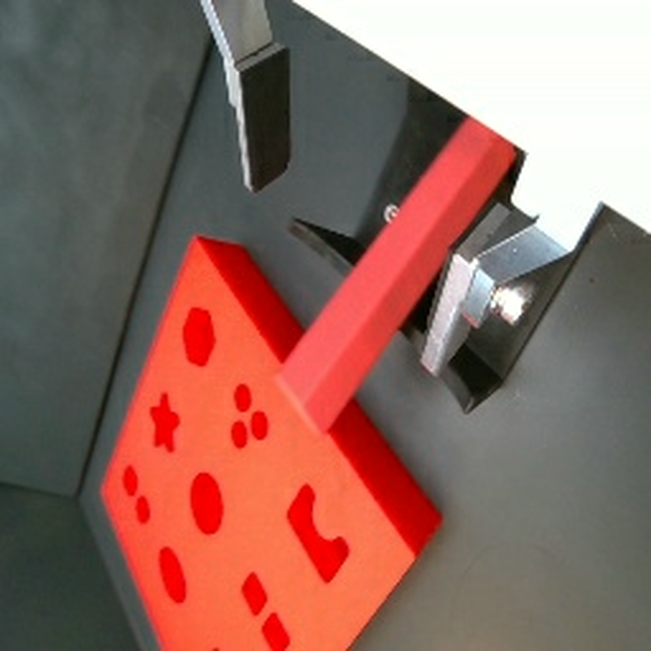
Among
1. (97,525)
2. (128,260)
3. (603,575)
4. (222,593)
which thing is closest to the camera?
(603,575)

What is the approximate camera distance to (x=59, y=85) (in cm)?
35.3

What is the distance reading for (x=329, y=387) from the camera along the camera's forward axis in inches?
6.75

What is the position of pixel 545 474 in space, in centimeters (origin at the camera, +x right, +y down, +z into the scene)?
(12.6, 6.1, 21.8)

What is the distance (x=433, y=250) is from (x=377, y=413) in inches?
4.45

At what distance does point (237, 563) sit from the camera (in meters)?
0.284

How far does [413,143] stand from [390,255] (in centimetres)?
9.7

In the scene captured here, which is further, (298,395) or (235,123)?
(235,123)

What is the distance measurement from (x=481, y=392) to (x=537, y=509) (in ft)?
0.260

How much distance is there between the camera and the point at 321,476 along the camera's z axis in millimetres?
242

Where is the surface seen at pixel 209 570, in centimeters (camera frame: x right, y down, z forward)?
(-8.2, 13.8, 30.0)

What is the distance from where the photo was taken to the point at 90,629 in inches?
17.11

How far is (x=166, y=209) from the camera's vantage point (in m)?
0.406

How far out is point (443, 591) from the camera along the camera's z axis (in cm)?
25.0

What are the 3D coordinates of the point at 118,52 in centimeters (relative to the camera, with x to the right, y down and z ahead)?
(-17.8, -18.4, 35.1)

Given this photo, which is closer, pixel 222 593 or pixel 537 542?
pixel 537 542

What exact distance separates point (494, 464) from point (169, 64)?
1.187 ft

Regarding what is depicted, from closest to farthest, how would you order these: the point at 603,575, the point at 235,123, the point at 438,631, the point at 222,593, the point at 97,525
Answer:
the point at 603,575, the point at 438,631, the point at 222,593, the point at 235,123, the point at 97,525

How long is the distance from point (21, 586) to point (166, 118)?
16.23 inches

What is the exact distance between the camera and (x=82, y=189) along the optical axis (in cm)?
38.6

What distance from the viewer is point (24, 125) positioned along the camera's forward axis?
360mm

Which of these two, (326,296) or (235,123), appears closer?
(326,296)

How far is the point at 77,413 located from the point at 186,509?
0.795ft
